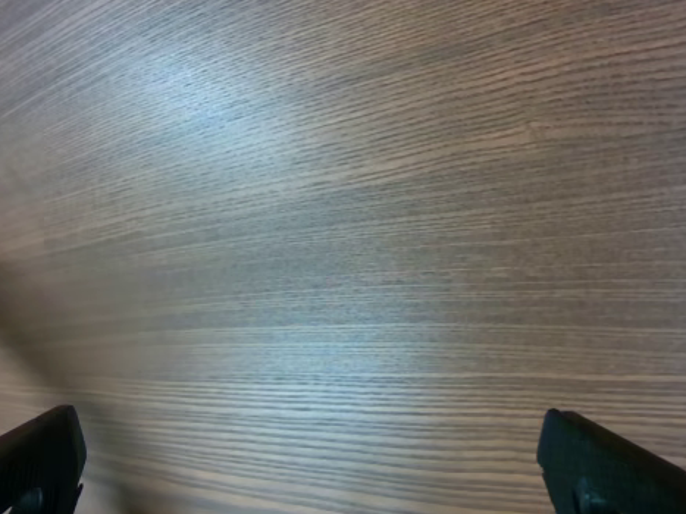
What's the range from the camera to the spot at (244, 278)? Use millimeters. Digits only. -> 310
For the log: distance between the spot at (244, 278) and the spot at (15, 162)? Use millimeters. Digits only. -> 207
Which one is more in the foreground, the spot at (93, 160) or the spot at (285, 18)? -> spot at (285, 18)
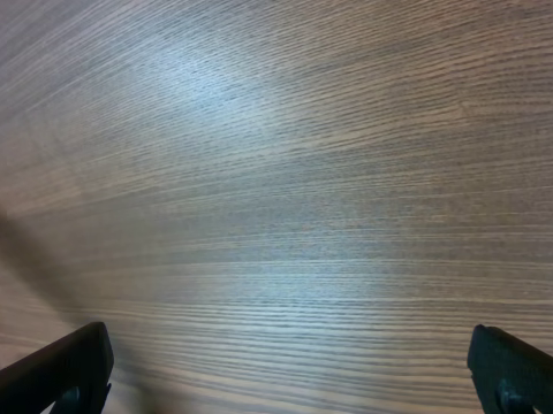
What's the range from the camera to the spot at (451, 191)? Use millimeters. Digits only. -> 227
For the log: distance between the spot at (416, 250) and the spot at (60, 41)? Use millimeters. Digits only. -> 337
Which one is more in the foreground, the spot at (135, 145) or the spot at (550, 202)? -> spot at (550, 202)
